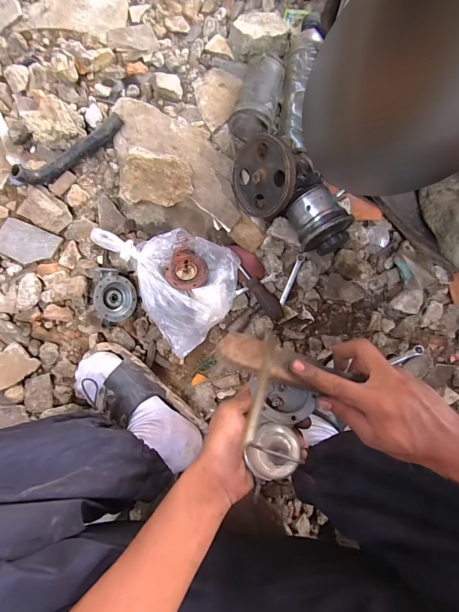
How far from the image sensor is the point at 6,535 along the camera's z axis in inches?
11.29

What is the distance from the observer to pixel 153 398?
50.7 cm

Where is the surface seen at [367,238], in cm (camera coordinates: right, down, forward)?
(27.1, -13.2, 60.3)

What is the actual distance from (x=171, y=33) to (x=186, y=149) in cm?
23.9

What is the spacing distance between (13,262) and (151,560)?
51.7cm

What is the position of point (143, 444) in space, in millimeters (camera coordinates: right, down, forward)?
(-120, 194, 431)

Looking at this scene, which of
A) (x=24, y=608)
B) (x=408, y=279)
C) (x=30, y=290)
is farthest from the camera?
(x=408, y=279)

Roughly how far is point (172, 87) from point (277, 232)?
33.9cm

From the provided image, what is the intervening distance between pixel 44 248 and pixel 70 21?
0.437 m

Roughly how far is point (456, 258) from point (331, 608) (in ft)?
1.567

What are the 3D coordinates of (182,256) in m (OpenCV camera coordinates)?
(-0.087, -0.091, 0.570)

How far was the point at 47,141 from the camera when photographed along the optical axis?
0.538 meters

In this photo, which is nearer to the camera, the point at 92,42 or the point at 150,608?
the point at 150,608

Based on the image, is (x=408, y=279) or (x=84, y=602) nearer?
(x=84, y=602)

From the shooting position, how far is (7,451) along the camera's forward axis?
33.1 cm

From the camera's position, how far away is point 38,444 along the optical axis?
1.154 ft

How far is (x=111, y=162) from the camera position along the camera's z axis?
1.889 ft

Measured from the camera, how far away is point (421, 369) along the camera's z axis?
2.066ft

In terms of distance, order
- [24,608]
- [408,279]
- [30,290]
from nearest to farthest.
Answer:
[24,608]
[30,290]
[408,279]

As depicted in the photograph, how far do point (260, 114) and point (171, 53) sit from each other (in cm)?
23.7

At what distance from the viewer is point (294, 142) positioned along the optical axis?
0.555 m

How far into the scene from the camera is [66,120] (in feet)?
1.776

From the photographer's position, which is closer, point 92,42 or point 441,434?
point 441,434
